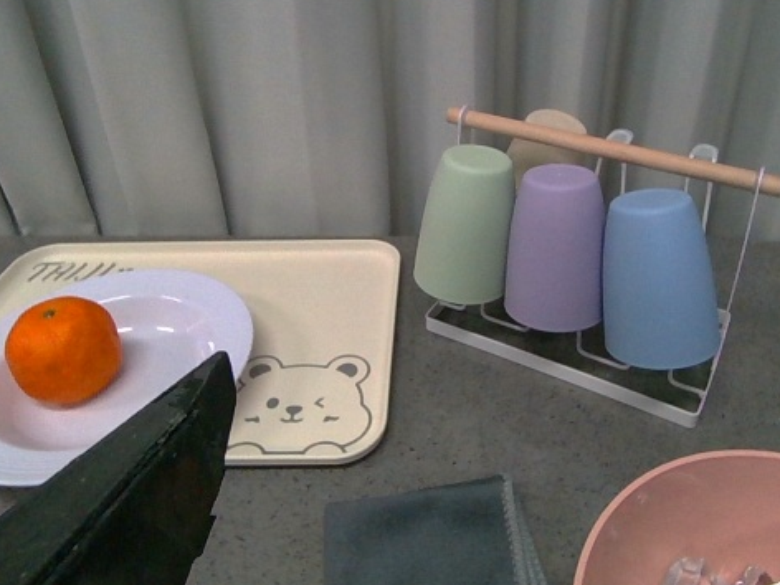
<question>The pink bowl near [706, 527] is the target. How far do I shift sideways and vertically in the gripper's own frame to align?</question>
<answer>right 12.9 cm, then down 23.8 cm</answer>
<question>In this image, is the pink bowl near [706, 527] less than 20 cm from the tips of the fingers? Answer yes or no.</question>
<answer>no</answer>
